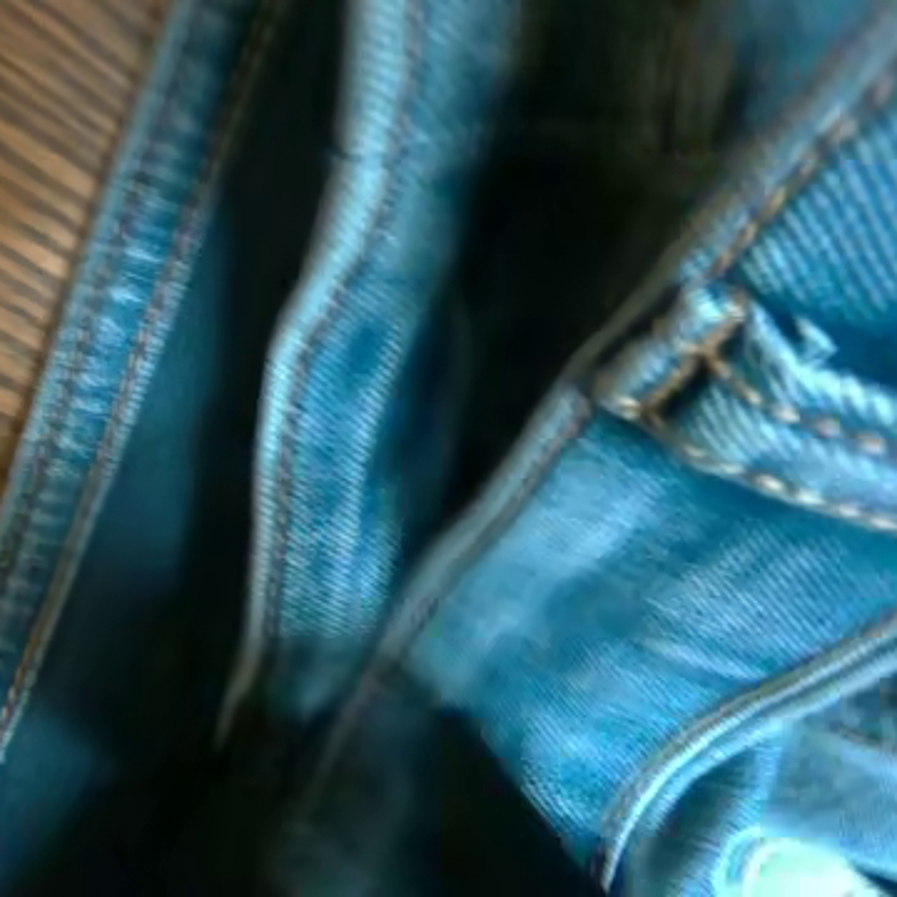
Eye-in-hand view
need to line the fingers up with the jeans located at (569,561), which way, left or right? right
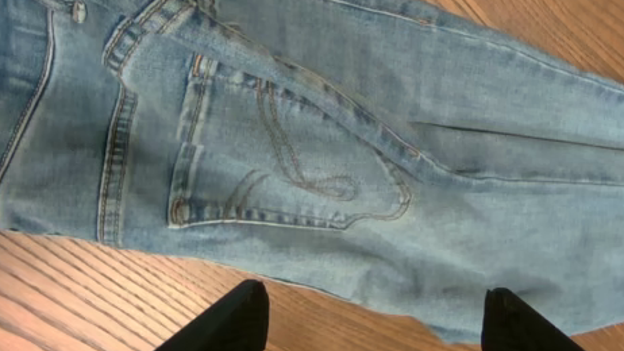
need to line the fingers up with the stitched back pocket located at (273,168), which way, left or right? left
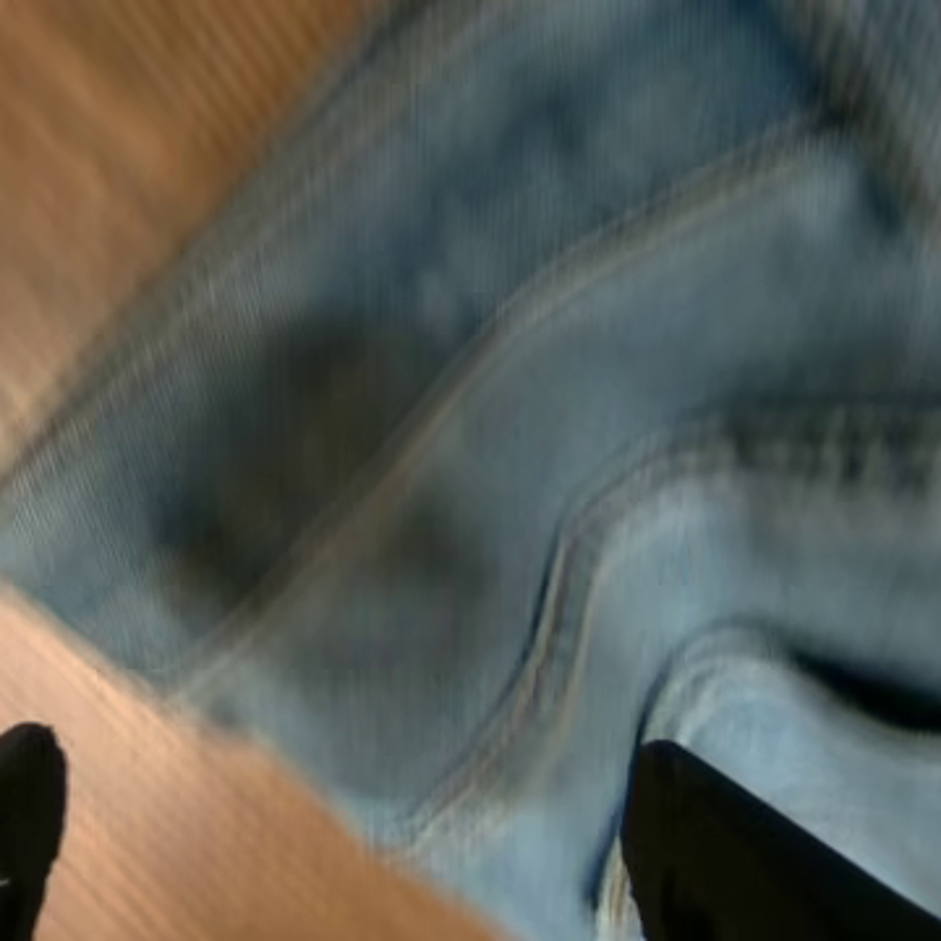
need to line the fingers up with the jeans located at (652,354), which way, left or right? right
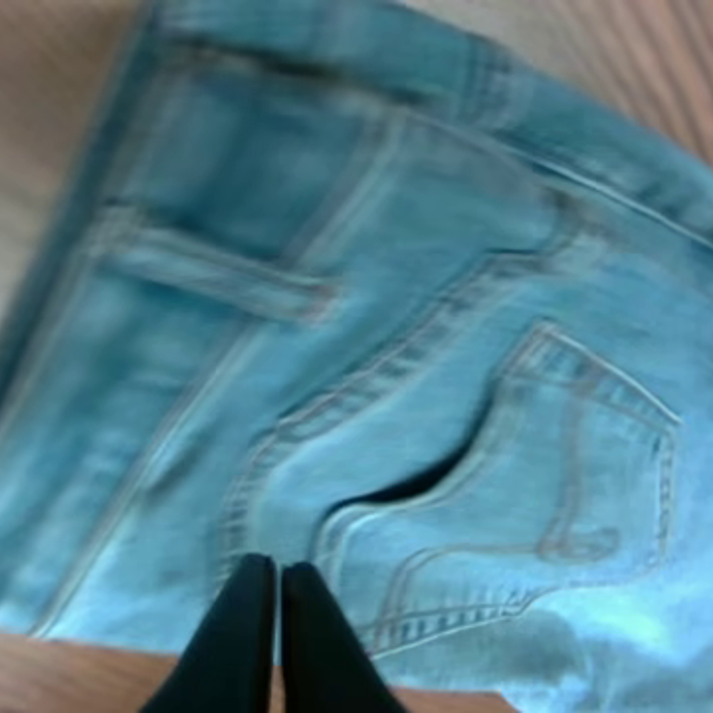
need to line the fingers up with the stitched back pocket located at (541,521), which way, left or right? right
